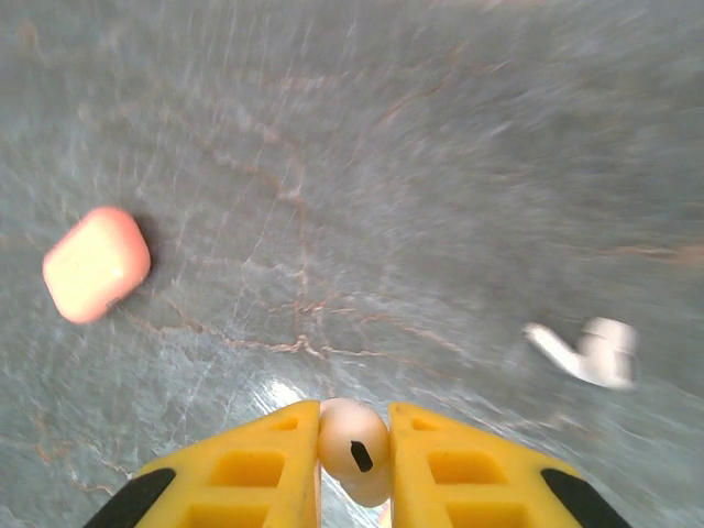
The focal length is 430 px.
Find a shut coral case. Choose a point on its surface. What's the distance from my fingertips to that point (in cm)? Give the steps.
Where the fingertips would meet: pixel (358, 422), depth: about 9.3 cm
Shut coral case: pixel (96, 264), depth: about 21.1 cm
Forward = object depth - fingertip depth = 21.1 - 9.3 = 11.8 cm
Right of the fingertips: about -12.9 cm
Down from the fingertips: about -3.3 cm
Straight-line distance = sqrt(forward^2 + right^2 + down^2) = sqrt(11.8^2 + (-12.9)^2 + (-3.3)^2) = 17.8 cm
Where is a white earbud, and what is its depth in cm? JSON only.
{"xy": [352, 440], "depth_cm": 8.2}
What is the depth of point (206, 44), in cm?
22.1
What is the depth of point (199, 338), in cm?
20.9
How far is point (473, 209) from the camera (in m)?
0.168
